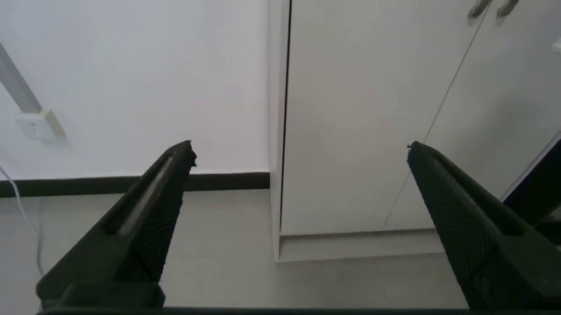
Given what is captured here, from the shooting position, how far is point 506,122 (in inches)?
17.36

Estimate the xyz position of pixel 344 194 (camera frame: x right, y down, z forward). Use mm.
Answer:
(120, 63, 524)

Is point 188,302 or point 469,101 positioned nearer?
point 469,101

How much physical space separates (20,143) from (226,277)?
596 mm

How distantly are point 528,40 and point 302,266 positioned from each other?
1.947ft

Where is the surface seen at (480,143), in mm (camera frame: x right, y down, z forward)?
(332, -27, 466)

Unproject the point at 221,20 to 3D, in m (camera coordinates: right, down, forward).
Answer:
(-0.110, -0.267, 0.546)

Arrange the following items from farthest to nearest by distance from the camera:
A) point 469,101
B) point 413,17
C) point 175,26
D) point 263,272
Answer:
1. point 263,272
2. point 175,26
3. point 469,101
4. point 413,17

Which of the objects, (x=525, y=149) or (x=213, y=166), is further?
(x=213, y=166)

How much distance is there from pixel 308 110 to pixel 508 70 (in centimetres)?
27.5

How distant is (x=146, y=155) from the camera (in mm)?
744

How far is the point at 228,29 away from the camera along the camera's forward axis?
0.557 metres

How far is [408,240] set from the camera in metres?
0.741

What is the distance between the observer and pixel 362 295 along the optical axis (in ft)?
2.172

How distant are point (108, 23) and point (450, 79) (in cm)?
58.9

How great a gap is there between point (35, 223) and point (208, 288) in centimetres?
50.5

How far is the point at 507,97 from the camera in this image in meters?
0.409

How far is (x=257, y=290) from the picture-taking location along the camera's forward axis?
2.157 feet

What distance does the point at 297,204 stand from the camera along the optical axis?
52.7cm

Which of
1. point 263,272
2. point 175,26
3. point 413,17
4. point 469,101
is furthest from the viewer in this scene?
point 263,272

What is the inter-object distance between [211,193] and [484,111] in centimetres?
66.4

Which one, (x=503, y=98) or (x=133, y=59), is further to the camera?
(x=133, y=59)

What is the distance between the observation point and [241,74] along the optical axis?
618mm
